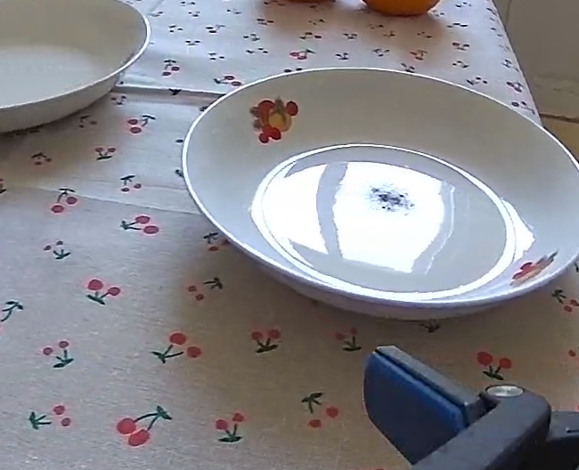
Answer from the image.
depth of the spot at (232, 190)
286 mm
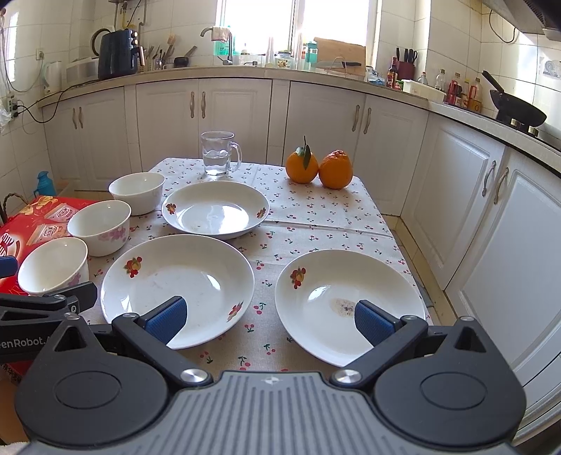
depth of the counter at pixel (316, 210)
504 mm
